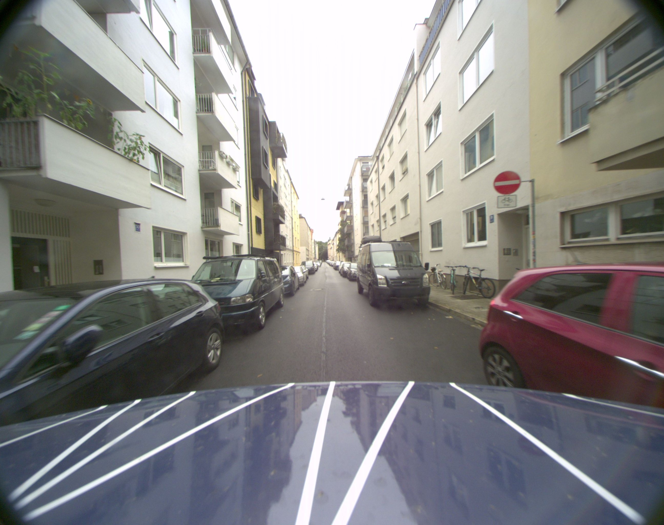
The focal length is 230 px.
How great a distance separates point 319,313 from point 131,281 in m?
5.58

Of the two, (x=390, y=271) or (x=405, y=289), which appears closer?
(x=405, y=289)

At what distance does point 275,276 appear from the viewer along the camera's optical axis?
8.14 metres

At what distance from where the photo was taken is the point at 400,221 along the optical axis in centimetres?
1761

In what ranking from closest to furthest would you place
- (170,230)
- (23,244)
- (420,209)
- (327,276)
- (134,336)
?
(134,336) < (23,244) < (170,230) < (420,209) < (327,276)

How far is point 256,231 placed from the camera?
1936 centimetres

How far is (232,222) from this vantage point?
12217 millimetres

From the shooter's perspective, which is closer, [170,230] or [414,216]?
[170,230]

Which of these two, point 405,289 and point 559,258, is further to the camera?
point 405,289

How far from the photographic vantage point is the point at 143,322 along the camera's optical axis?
99.4 inches

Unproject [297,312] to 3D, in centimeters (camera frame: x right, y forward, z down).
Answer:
(-124, 809, 165)

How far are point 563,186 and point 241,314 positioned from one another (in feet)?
24.6

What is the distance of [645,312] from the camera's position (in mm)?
1518

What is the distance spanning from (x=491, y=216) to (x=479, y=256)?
1.48m

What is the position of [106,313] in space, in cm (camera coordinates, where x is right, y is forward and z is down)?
(-208, 213, 44)

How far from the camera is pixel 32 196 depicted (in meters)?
4.55

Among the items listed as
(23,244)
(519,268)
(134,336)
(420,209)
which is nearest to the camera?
(134,336)

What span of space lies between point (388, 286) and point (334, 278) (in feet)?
53.5

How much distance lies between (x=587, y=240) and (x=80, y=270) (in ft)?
42.9

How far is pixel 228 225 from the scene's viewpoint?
11.7 meters

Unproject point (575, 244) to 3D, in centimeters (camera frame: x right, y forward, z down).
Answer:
(597, 574, -49)

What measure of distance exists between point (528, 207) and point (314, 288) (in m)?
11.4

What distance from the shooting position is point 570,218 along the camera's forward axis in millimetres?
5028
